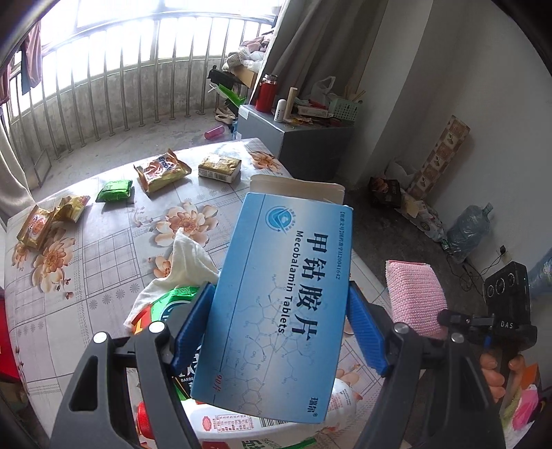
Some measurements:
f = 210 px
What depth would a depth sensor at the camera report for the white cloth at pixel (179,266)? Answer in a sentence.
That's 9.1 inches.

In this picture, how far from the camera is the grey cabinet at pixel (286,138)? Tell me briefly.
31.1 inches.

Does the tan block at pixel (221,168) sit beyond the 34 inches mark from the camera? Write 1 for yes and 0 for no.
0

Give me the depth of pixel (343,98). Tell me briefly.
Estimated at 37.2 inches.

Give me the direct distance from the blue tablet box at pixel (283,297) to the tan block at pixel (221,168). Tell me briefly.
About 12.8 inches, straight-line.

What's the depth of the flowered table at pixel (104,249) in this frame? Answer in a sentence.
The camera is 9.8 inches from the flowered table at pixel (104,249).

